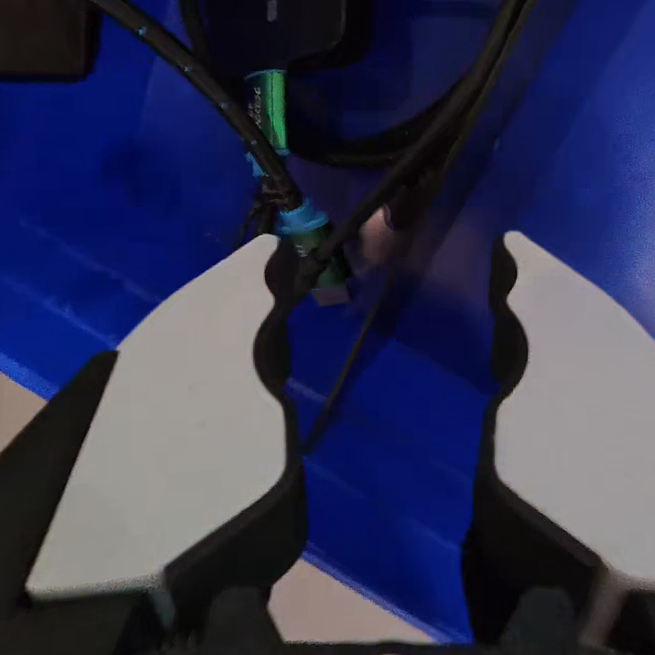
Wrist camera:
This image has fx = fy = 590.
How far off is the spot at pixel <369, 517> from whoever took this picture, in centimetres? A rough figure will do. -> It's roughly 18 cm from the lens.
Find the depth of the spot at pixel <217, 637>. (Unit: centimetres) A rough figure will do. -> Maybe 6 cm.
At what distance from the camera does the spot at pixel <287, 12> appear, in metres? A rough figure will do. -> Its depth is about 0.17 m.
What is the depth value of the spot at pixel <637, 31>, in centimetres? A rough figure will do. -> Its depth is about 17 cm.
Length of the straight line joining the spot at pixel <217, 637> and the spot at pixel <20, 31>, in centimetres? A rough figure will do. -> Just about 15 cm.
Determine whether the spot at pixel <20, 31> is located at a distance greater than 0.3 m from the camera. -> no
